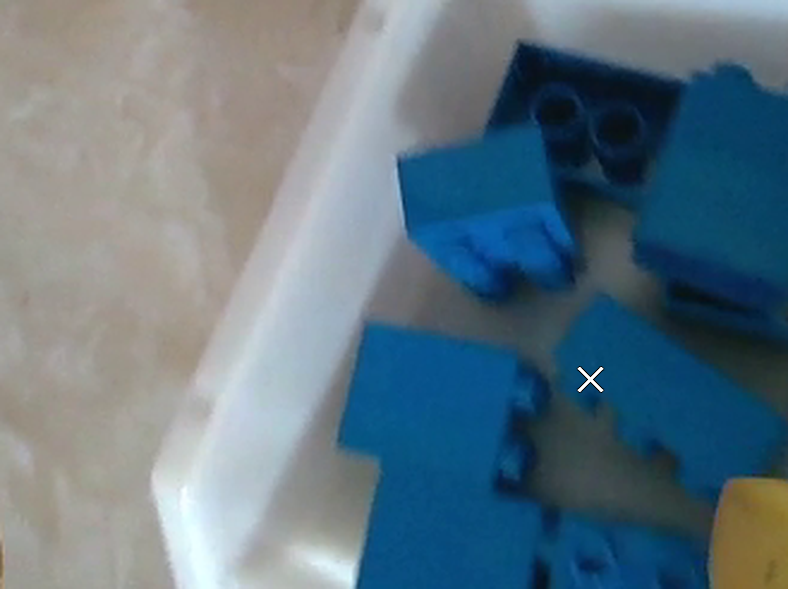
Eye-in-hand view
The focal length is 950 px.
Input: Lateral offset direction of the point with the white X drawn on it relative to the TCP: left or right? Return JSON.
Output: {"estimate": "right"}
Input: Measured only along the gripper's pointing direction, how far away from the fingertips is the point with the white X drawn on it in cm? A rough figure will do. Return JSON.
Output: {"estimate_cm": 10}
